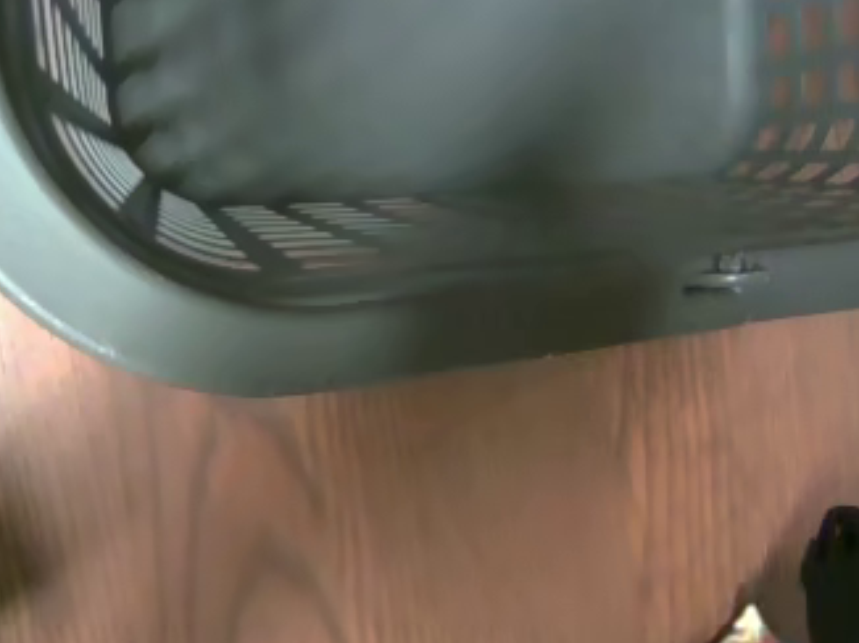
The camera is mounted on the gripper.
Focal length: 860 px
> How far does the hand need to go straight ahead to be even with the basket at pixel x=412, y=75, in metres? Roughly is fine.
Estimated 0.36 metres.
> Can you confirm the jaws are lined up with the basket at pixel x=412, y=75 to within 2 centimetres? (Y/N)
N.
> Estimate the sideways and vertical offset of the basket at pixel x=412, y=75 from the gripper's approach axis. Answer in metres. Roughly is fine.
It's 0.01 metres to the right and 0.04 metres down.
